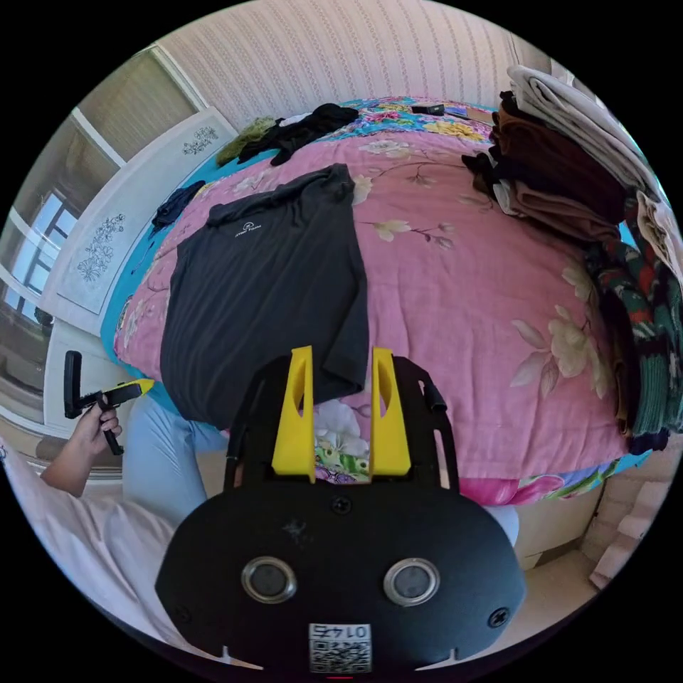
In this image, is point [314, 215] over 5.3 inches away from the camera? Answer yes or no.
Answer:
yes
Let me know the depth of point [311, 273]. Round it. Reply in plain English.
Answer:
Around 10 inches.
Between point [496, 319] and point [454, 242], which is further from where the shot was taken? Reply in plain English.
Answer:
I think point [454, 242].
Out of point [454, 246] and point [420, 192], which is closer in? Reply in plain English.
Answer:
It looks like point [454, 246] is nearer.
what is distance of point [329, 327] to the camera
Round it. Reply in plain English.
Answer:
About 9 inches.
Point [454, 246] and point [329, 327]: distance? Round it. Reply in plain English.
Answer:
8 inches
I need the actual distance from point [420, 192] to point [314, 215], not the on-screen one. Round it. Reply in plain English.
Answer:
It comes to 8 inches.
